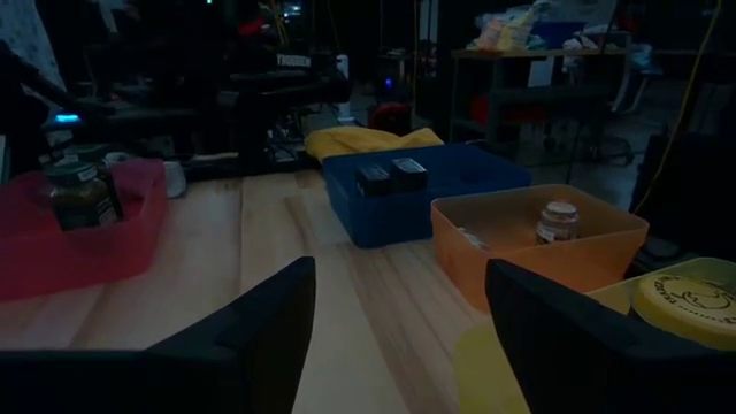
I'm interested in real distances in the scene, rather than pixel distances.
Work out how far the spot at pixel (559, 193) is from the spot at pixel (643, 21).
roughly 4.04 metres

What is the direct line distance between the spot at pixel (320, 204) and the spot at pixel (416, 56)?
roughly 4.44 metres

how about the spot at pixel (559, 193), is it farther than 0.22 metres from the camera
yes

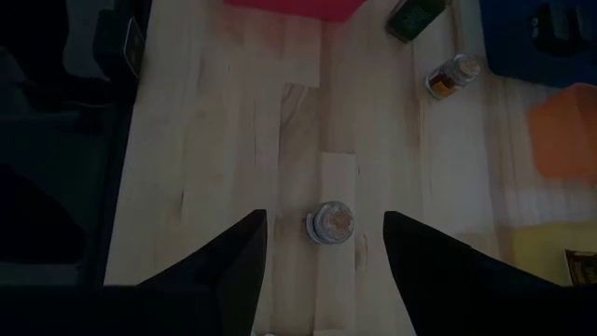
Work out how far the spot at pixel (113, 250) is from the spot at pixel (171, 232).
roughly 0.05 metres

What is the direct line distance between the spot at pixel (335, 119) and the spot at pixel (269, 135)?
roughly 0.08 metres

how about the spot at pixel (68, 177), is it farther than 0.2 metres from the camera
yes

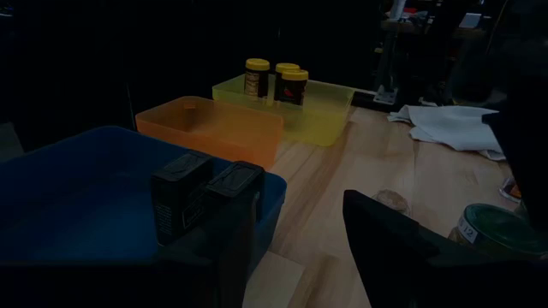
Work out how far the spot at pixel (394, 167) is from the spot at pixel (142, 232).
roughly 0.38 metres

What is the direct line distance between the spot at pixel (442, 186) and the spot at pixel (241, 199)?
roughly 0.42 metres

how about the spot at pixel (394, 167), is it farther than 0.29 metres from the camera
yes

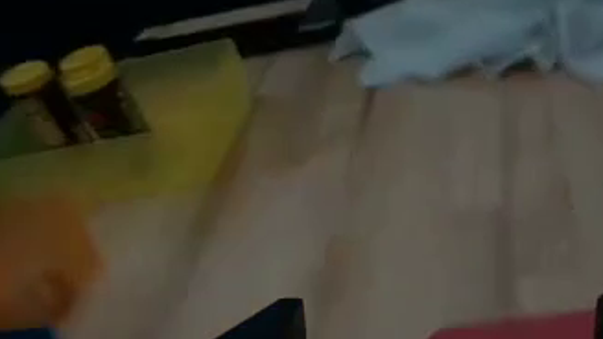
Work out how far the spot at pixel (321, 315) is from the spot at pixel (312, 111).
roughly 0.29 metres

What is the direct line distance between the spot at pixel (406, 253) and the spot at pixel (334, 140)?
roughly 0.19 metres

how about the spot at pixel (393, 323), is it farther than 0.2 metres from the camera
yes

